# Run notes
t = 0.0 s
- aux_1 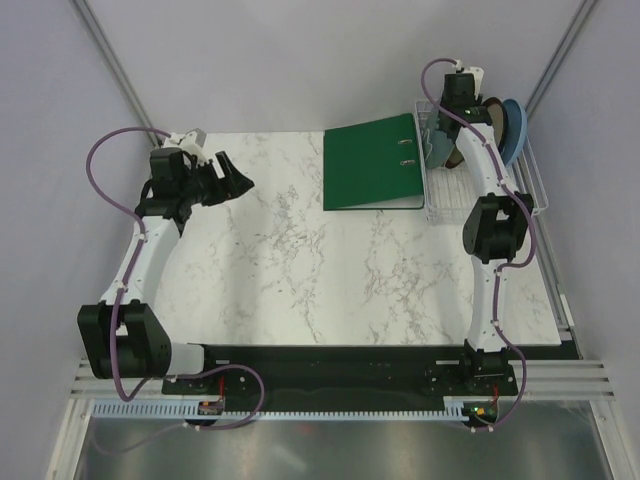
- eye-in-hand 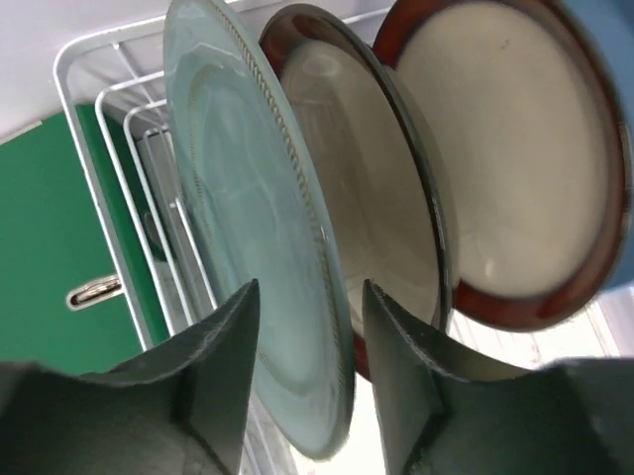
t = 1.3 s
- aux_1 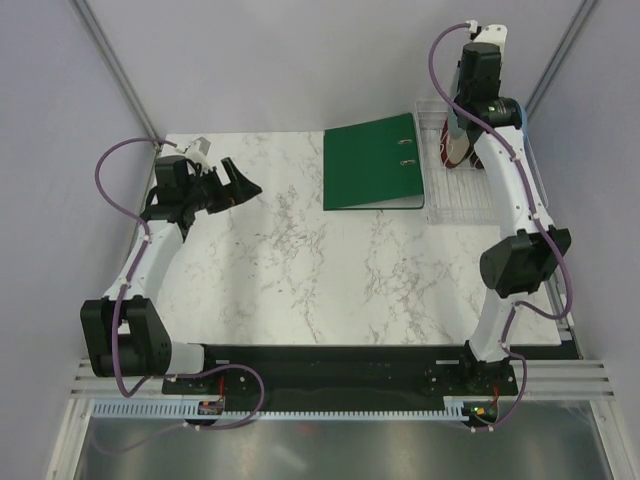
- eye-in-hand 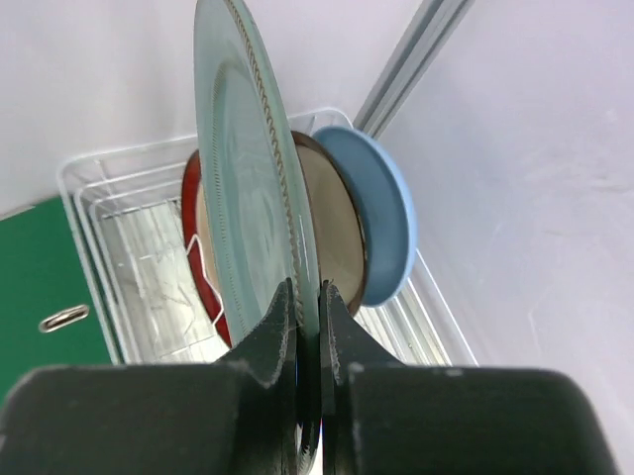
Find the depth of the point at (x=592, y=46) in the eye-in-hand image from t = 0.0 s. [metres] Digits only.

0.139

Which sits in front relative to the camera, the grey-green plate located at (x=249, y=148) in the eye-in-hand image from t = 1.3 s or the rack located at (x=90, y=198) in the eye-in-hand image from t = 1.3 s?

grey-green plate

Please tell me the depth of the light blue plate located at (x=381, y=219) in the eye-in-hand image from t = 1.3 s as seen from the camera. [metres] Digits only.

0.370

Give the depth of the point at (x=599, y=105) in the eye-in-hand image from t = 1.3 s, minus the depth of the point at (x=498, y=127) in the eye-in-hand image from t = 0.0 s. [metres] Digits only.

0.083

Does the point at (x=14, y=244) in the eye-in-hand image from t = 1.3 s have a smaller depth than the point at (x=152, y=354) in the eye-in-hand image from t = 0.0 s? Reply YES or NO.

NO

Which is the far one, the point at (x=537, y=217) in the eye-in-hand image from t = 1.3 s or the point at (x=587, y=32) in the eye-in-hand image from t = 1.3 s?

point at (x=537, y=217) in the eye-in-hand image from t = 1.3 s

